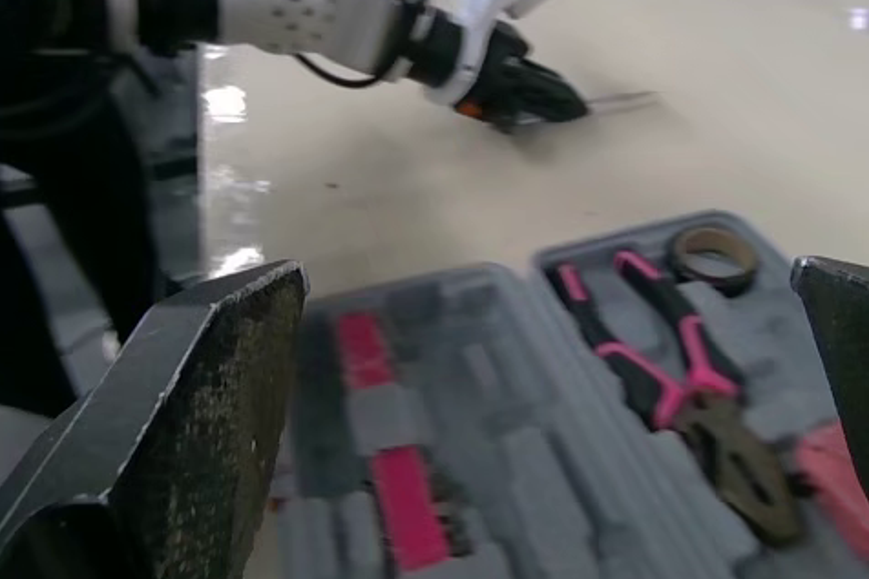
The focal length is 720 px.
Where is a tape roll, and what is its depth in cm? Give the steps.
Position in the image: (691, 243)
Endpoints: (670, 244), (756, 273)
Span in pixels = sqrt((756 - 670)^2 + (273 - 244)^2) = 91 px
Physical span ≈ 4.2 cm
Depth = focal length * physical span / span in pixels = 720 * 4.2 / 91 = 33.2 cm
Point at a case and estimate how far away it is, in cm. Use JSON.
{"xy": [605, 563], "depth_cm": 22.9}
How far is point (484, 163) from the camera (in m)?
0.464
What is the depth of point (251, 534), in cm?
7.8
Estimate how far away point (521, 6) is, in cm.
44.0
